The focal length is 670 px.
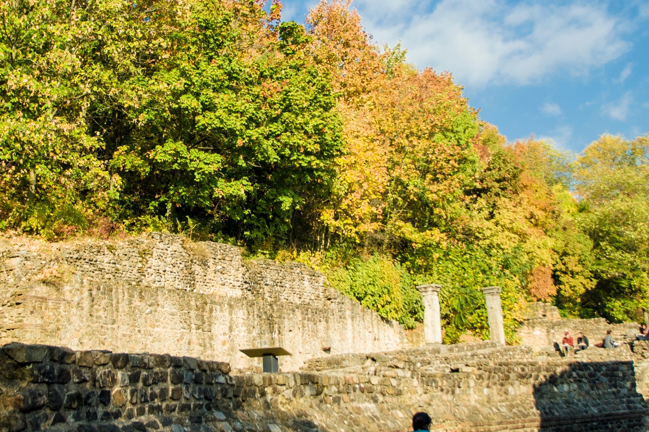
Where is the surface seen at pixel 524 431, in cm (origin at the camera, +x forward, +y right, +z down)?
(1256, 355, 385)

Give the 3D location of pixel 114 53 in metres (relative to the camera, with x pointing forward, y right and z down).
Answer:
(18.12, -5.86, -4.53)

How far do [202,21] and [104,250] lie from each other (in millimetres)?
8977

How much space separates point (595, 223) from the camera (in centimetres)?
4370

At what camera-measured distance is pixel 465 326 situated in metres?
28.5

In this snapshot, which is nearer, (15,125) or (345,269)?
(15,125)

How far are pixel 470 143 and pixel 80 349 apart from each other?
28109mm

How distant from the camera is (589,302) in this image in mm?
44432

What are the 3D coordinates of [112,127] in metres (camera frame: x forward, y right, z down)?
(20.89, -6.79, -2.83)

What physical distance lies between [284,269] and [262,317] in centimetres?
296

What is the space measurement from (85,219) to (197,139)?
4.69 m

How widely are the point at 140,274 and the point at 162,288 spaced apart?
1116 mm

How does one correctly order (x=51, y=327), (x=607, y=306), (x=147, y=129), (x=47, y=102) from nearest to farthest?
1. (x=51, y=327)
2. (x=47, y=102)
3. (x=147, y=129)
4. (x=607, y=306)

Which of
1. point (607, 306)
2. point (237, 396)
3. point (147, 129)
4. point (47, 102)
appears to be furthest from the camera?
point (607, 306)

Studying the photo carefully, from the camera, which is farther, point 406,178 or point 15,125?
point 406,178

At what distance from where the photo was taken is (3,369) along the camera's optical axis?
4839 millimetres

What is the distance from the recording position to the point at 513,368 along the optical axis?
1322cm

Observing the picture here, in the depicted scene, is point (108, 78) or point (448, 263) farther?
point (448, 263)

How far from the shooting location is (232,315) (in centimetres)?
1753

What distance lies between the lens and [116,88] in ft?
58.3

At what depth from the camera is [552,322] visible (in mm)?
31939

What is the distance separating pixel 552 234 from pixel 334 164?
74.6 ft

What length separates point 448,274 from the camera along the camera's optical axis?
2910cm
